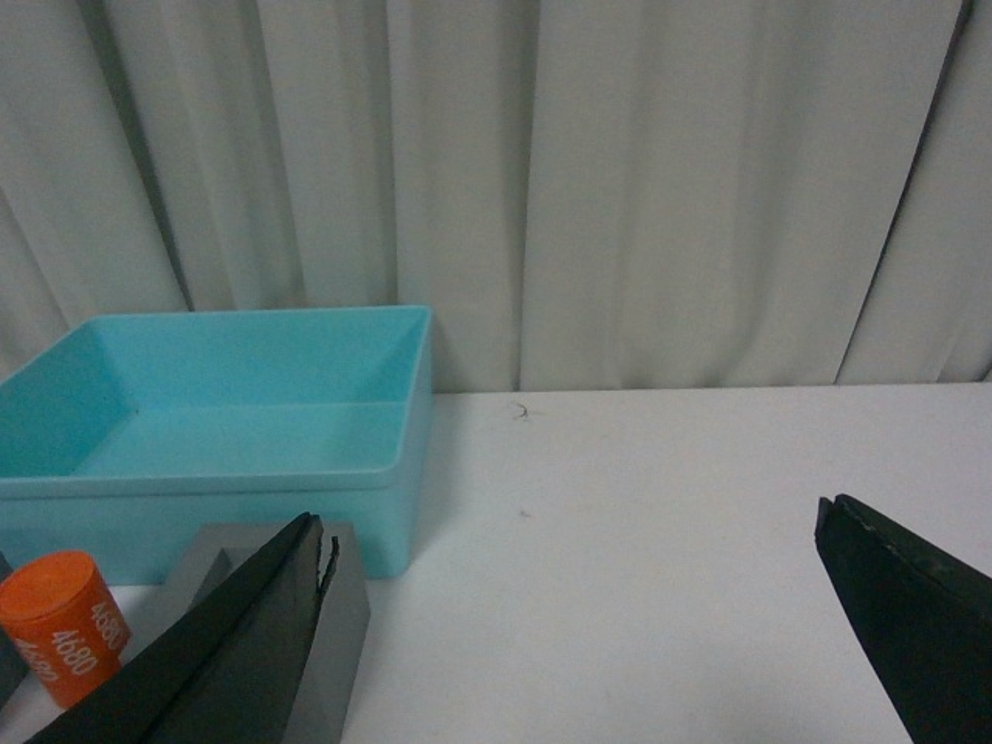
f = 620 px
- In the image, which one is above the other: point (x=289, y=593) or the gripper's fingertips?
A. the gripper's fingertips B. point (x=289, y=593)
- A
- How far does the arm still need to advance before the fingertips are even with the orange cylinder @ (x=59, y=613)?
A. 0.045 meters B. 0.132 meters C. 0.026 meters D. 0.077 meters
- B
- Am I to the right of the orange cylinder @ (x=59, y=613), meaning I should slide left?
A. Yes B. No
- A
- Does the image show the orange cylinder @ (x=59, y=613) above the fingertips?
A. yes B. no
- B
